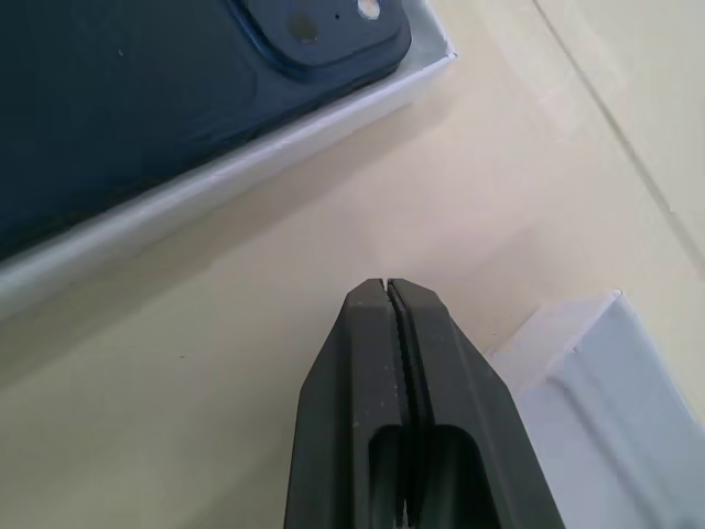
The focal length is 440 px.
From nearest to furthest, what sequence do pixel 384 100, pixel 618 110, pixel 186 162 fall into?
1. pixel 186 162
2. pixel 384 100
3. pixel 618 110

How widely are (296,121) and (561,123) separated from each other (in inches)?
4.34

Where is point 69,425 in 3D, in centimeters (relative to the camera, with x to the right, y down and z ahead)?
(-5.4, 3.1, 8.3)

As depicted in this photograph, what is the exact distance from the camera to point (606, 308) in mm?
106

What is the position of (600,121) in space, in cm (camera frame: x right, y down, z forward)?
(9.9, -5.6, 16.8)

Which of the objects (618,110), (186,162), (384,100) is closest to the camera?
(186,162)

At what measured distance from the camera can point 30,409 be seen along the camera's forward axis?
0.08 meters

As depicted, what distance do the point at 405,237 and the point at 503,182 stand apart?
44mm

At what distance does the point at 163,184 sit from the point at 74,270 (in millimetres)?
24

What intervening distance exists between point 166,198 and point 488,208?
94 millimetres

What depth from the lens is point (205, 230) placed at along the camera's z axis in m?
0.10

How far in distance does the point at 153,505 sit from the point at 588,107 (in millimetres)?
190

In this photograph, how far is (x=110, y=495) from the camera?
83 mm

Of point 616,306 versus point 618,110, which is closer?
point 616,306

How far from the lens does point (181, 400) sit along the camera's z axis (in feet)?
0.30

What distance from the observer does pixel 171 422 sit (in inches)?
3.50

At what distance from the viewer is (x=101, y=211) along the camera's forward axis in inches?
3.05

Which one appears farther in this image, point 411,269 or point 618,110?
point 618,110

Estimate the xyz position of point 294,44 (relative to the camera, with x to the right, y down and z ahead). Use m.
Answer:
(-0.011, -0.048, 0.095)

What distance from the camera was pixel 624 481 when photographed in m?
0.12

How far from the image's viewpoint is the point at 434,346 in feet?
0.22

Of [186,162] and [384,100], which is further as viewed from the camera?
[384,100]

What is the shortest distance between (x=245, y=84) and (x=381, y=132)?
0.05 metres
